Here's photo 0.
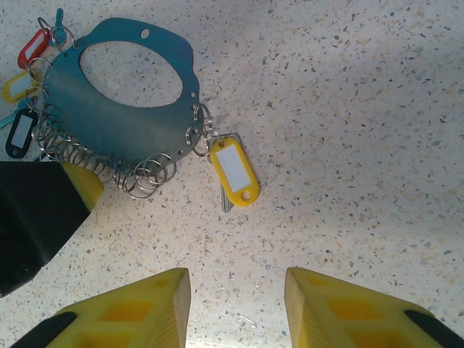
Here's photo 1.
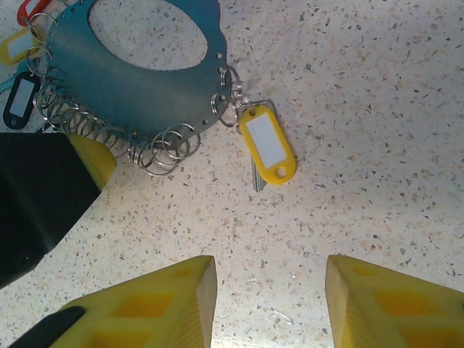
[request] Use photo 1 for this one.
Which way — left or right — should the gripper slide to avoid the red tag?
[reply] Right
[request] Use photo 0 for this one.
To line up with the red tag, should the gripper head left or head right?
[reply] Left
